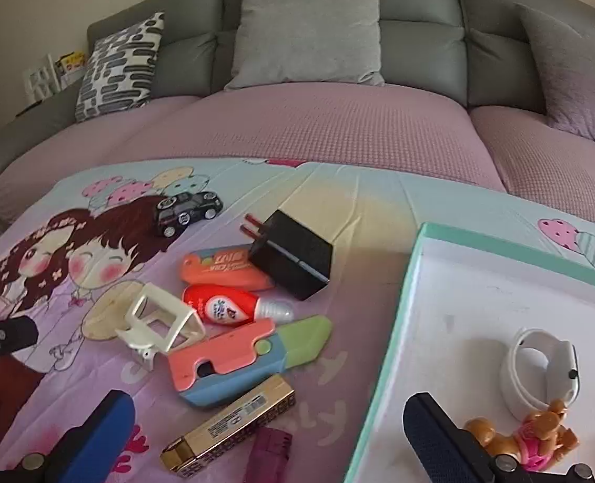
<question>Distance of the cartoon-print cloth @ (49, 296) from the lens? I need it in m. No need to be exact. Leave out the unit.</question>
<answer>0.26</answer>
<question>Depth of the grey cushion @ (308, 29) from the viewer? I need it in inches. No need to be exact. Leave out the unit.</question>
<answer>28</answer>
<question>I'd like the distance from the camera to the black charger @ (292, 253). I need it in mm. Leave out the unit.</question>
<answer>209</answer>
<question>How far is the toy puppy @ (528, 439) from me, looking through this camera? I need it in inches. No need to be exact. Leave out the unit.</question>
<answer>4</answer>
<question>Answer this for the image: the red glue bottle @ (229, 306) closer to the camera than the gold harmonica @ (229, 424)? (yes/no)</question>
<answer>No.</answer>
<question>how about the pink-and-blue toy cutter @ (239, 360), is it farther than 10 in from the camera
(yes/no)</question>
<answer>No.</answer>
